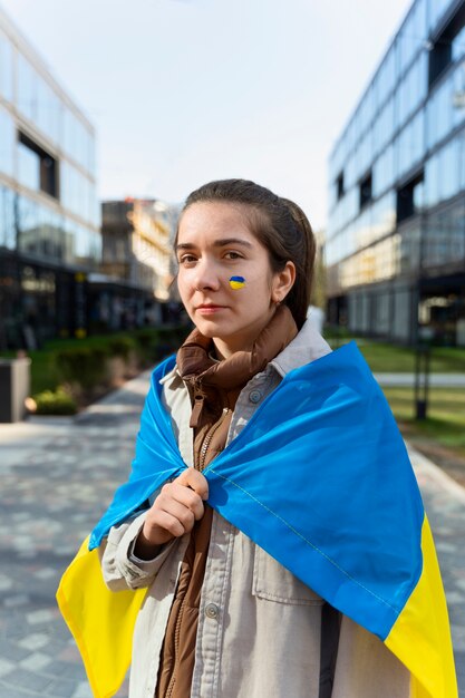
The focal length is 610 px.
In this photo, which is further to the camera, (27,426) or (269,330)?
(27,426)

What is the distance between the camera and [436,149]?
2847cm

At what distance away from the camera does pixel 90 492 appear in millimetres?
6453

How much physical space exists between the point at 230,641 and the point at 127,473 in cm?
604

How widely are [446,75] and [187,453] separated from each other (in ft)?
95.2

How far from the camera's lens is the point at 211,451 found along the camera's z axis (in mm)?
1540

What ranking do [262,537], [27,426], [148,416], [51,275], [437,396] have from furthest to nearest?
[51,275]
[437,396]
[27,426]
[148,416]
[262,537]

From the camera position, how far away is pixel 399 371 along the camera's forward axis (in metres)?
20.2

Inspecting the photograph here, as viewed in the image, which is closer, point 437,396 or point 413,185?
point 437,396

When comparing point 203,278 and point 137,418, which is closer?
point 203,278

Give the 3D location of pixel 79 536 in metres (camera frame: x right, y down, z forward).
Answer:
(-1.30, 1.60, 5.21)

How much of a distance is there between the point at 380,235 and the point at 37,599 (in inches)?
1571

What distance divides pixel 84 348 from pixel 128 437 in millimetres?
4291

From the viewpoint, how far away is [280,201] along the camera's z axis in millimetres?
1549

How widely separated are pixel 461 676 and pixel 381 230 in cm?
3983

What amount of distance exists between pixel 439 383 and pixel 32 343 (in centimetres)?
1873

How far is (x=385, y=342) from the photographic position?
40.2 metres

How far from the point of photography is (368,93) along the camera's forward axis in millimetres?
42969

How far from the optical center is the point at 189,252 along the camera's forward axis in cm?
151

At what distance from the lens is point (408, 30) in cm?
2969

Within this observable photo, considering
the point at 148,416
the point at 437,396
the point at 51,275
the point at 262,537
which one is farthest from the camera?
the point at 51,275

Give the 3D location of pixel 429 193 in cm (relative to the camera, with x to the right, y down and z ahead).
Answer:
(966, -761, 2989)

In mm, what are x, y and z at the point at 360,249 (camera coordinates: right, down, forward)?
(10160, -7907, 48406)
